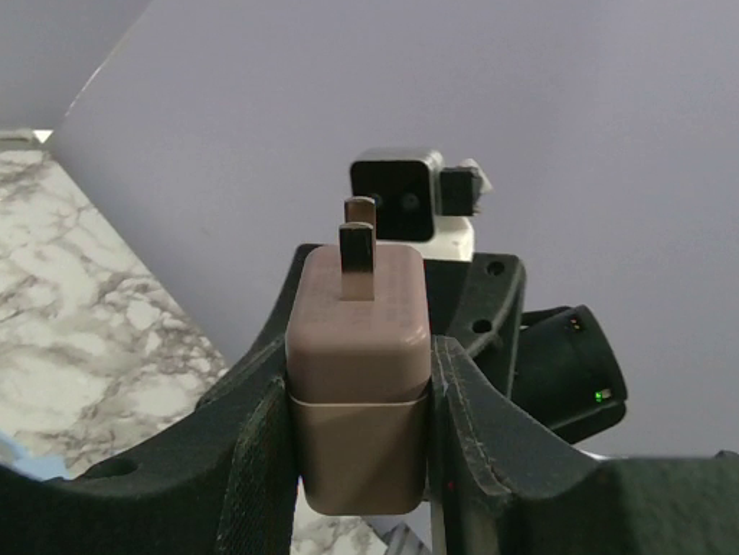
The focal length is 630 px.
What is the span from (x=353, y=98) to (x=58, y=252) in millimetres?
397

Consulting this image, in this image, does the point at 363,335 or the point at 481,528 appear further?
the point at 363,335

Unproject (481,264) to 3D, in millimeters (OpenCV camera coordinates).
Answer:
(47, -5, 258)

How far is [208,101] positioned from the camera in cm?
83.5

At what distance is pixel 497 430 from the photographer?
0.288 feet

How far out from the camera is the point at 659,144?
0.683m

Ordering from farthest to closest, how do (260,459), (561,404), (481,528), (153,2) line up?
1. (153,2)
2. (561,404)
3. (260,459)
4. (481,528)

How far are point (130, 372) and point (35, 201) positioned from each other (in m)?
0.254

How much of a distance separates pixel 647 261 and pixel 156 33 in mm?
692

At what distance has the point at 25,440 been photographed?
0.557 metres

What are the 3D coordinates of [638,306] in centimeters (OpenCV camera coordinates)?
(32.0, 3.4, 72.5)

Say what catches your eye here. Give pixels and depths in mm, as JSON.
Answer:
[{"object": "prongs", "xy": [357, 252], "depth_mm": 121}]

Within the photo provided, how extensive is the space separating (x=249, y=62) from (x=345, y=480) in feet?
2.520

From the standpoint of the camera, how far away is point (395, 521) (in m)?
0.885

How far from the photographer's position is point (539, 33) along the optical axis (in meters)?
0.698

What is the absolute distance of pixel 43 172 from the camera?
823 millimetres

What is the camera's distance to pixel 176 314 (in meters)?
0.833

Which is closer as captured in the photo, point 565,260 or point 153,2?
point 565,260
